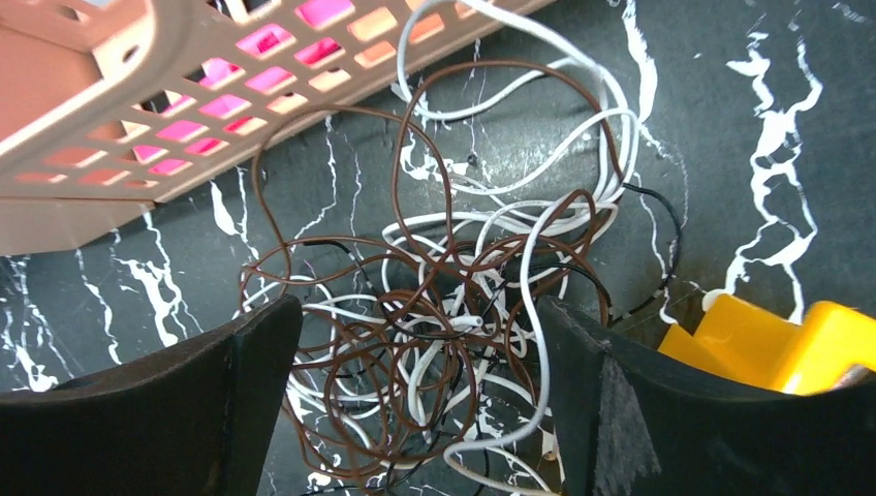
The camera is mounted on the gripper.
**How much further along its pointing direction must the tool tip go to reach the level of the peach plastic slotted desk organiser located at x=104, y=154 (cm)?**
4.7 cm

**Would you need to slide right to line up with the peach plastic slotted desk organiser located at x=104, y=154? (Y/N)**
N

